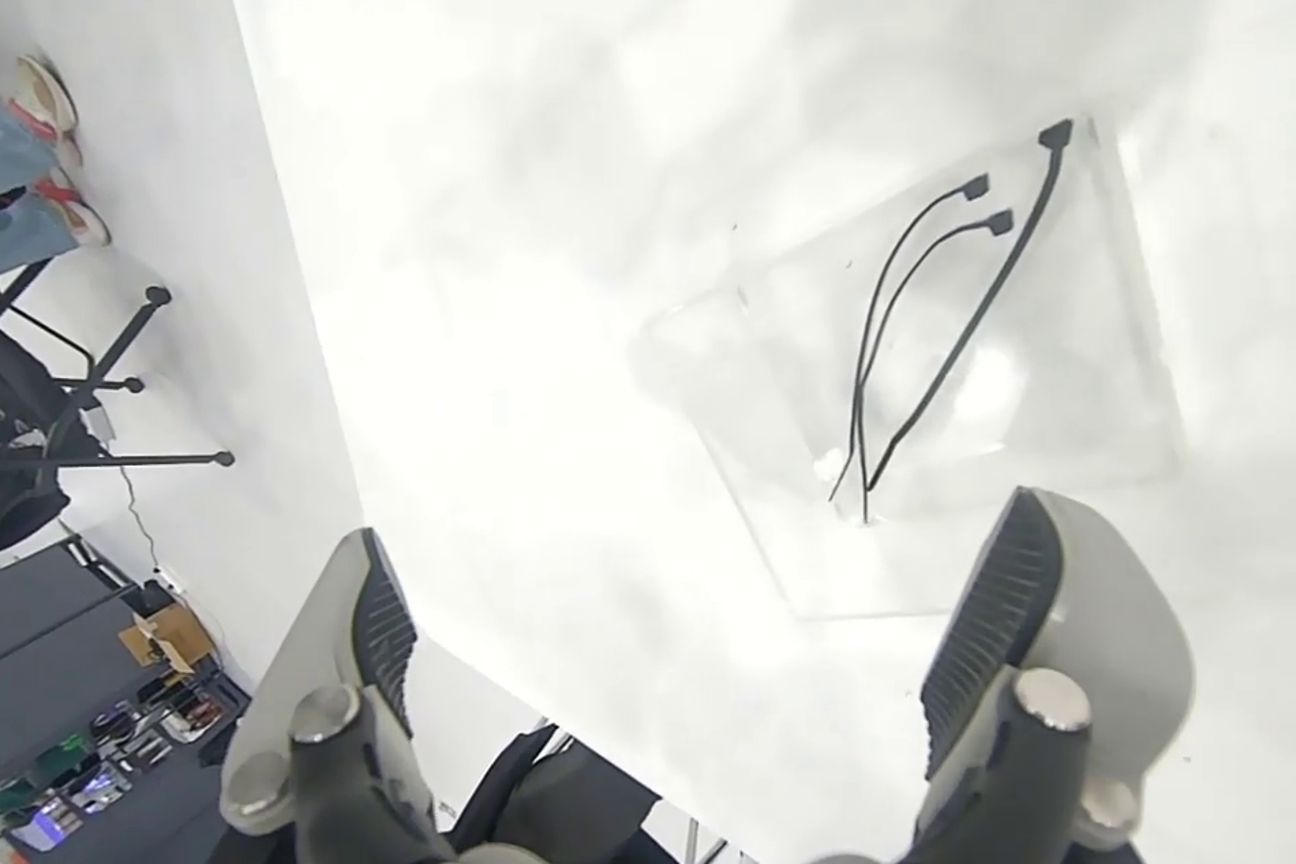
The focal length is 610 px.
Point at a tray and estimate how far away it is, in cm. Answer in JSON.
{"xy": [1157, 389], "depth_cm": 13.7}
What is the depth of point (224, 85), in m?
1.26
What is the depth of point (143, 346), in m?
2.14
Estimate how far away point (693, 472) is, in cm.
21.9
